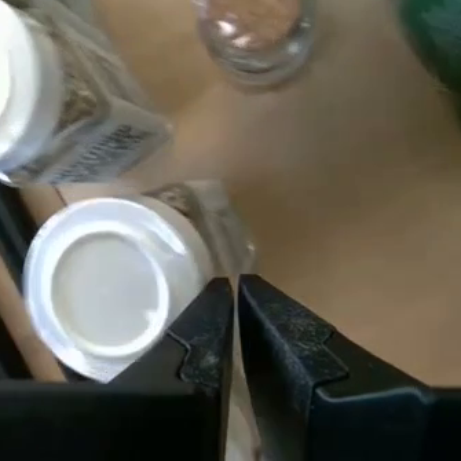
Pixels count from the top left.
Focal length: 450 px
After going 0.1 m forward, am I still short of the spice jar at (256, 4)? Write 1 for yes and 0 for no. 0
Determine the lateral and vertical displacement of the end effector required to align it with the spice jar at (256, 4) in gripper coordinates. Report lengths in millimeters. Right: 11 mm, then up: 70 mm
